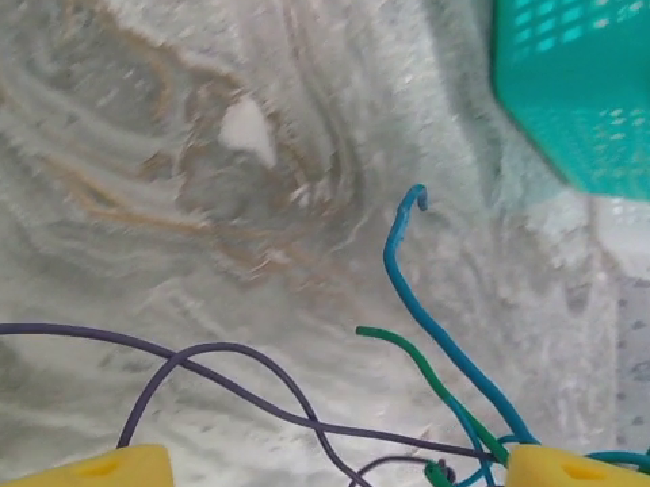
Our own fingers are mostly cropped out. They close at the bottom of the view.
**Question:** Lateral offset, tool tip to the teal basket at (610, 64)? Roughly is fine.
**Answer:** 13 cm to the right

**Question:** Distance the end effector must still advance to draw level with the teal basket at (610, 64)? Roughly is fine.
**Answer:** 20 cm

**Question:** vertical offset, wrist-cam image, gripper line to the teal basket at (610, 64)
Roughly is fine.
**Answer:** 5 cm up

